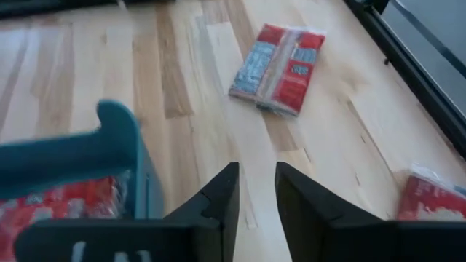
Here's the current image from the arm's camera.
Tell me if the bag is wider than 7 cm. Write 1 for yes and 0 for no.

1

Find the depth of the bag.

around 36.3 cm

